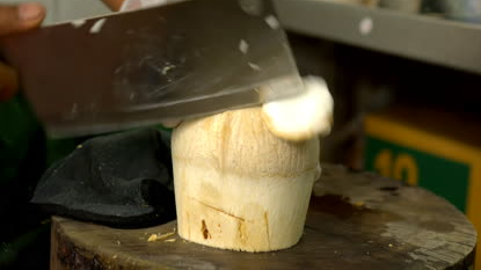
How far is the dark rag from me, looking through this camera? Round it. ~41 inches
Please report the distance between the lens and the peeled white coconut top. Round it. ~37 inches
